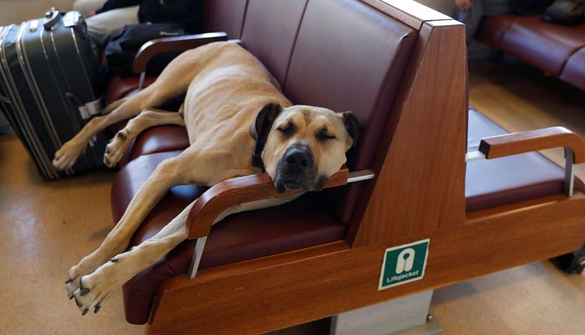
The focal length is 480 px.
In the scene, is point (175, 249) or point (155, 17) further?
point (155, 17)

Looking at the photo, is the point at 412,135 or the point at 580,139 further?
the point at 580,139

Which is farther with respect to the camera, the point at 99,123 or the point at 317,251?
the point at 99,123

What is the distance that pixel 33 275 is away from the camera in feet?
6.86

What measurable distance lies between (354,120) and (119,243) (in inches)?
33.1

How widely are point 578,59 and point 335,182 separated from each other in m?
2.59

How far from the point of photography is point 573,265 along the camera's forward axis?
83.8 inches

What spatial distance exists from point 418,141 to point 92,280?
102 centimetres

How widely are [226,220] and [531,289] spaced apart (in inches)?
56.0

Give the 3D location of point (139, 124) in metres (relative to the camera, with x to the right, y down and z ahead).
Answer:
(-0.70, -0.20, 2.19)

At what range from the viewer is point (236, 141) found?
5.47 feet

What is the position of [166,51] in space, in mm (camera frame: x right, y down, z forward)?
(-678, -624, 2580)

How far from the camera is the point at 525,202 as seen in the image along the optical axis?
1.76 meters

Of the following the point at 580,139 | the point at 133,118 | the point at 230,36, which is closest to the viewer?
the point at 580,139

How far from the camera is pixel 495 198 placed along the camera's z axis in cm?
173

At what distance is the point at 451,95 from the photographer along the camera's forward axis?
141 centimetres

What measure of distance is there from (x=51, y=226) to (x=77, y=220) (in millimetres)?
121

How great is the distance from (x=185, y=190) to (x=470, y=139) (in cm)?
126

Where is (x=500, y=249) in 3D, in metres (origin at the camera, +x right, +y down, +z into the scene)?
(0.77, 0.31, 1.77)

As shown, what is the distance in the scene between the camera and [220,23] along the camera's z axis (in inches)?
114

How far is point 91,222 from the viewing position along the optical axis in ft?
7.88

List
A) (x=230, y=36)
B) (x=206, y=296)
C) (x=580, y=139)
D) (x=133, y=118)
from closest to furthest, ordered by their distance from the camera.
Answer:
(x=206, y=296) → (x=580, y=139) → (x=133, y=118) → (x=230, y=36)

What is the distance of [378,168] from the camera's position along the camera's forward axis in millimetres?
1455
